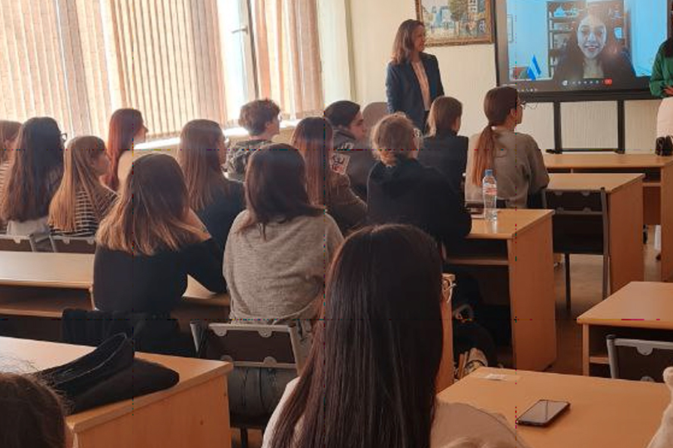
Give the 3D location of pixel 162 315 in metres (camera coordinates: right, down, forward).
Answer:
(-0.57, 0.30, 3.53)

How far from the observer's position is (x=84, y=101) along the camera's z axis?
23.2ft

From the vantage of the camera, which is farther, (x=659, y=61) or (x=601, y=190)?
(x=659, y=61)

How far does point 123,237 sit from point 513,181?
232 centimetres

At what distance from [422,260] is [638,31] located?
6.67 meters

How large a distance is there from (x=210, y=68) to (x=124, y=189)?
4.74 meters

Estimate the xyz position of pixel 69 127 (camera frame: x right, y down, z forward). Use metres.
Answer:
(-1.71, -0.62, 7.01)

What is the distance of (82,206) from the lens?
4.72m

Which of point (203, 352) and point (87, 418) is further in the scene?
point (203, 352)

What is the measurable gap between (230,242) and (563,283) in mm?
3310

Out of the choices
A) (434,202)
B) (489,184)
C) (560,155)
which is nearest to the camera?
(434,202)

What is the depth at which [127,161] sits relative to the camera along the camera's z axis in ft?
17.8

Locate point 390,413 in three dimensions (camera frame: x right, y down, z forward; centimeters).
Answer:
(8, 27, 152)

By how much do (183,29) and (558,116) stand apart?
287 centimetres

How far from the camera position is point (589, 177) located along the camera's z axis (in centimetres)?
553

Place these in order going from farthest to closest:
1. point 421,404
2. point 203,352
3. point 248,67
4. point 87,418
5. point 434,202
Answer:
point 248,67
point 434,202
point 203,352
point 87,418
point 421,404

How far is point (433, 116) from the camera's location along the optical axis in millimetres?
5006

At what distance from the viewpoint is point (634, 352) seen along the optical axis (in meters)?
2.55

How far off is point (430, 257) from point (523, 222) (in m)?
3.00

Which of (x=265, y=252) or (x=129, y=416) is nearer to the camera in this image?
(x=129, y=416)

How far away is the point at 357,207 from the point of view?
4.32 meters

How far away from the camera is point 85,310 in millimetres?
3727

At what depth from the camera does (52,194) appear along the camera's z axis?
4.96 metres
